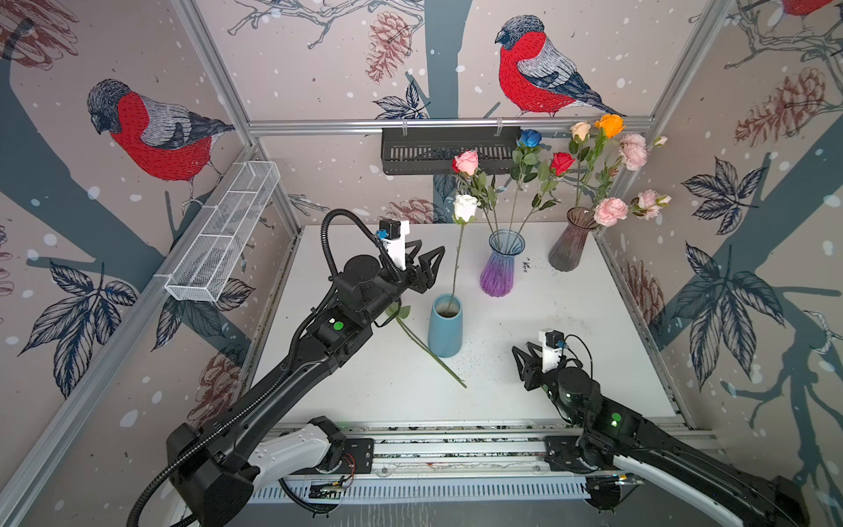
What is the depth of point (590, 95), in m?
0.93
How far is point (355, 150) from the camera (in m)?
1.05
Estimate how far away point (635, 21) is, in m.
0.79
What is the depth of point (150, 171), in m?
0.66
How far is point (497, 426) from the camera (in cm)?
81.2
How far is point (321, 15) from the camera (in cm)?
78.2
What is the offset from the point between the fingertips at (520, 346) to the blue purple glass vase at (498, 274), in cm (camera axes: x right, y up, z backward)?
0.5, 16.3, -29.2
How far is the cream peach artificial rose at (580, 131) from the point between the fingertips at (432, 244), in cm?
58.1
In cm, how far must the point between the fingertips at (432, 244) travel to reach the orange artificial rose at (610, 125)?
63.7
